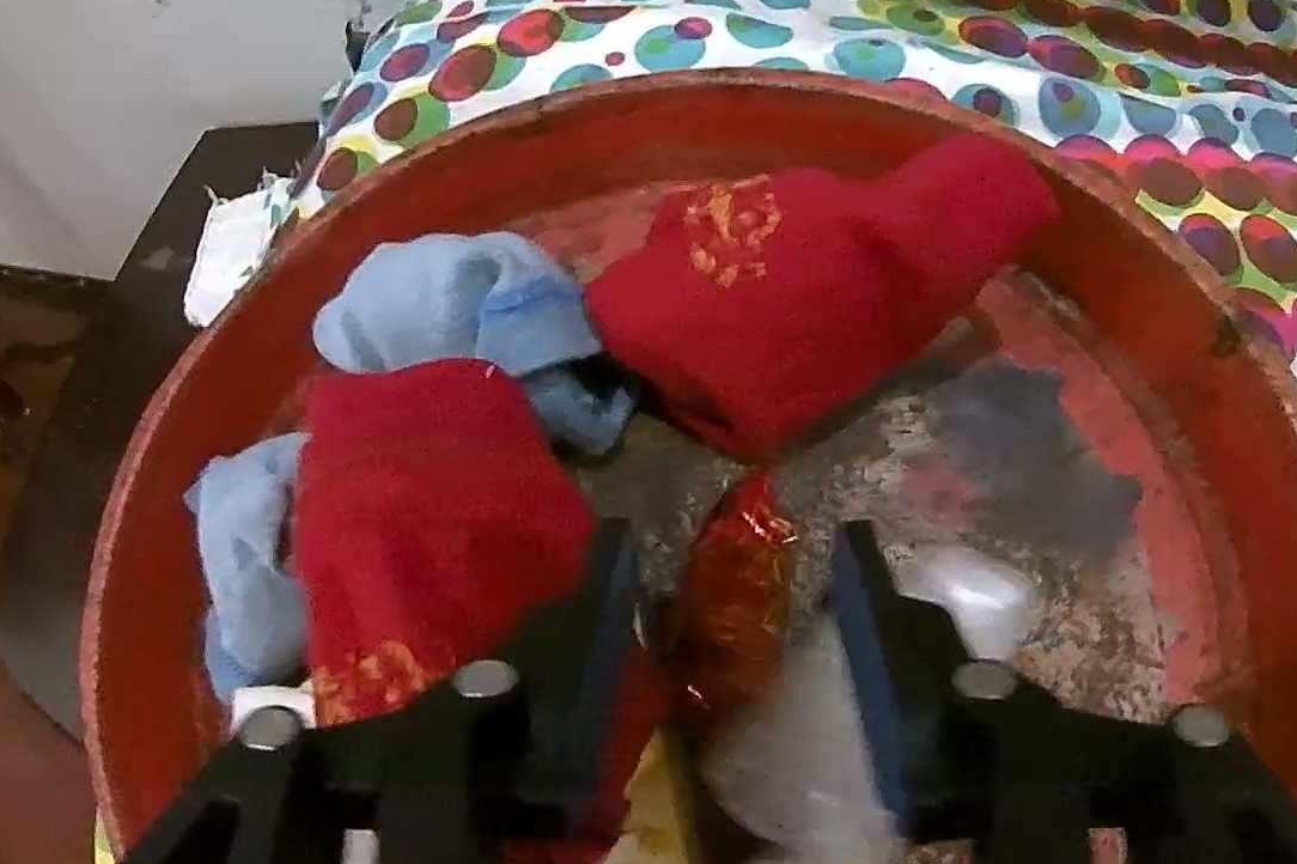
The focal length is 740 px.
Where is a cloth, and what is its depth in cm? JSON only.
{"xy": [768, 297], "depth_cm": 15.7}
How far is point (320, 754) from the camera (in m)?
0.065
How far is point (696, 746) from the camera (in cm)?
12.8
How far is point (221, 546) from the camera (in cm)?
13.7
